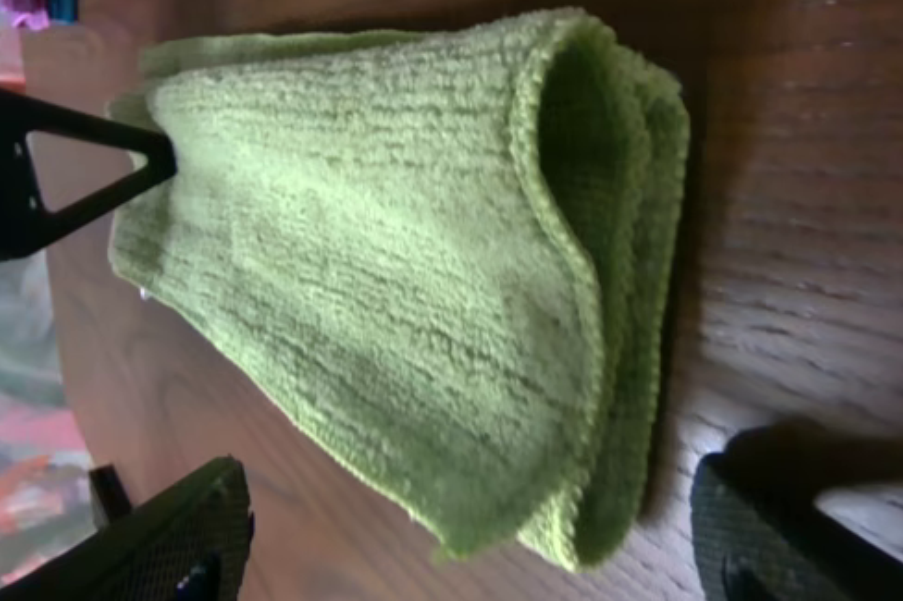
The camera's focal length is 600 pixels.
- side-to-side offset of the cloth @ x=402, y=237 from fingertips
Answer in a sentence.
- My estimate is 0.5 in to the left.
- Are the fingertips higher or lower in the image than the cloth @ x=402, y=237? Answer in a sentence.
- In the image, the fingertips appear lower than the cloth @ x=402, y=237.
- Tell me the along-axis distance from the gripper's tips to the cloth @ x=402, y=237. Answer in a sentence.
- I'd say 2.0 in.
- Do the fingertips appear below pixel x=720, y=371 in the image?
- Yes.
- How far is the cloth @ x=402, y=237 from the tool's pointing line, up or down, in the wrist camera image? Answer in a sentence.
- Shift 1.0 in up to line up.
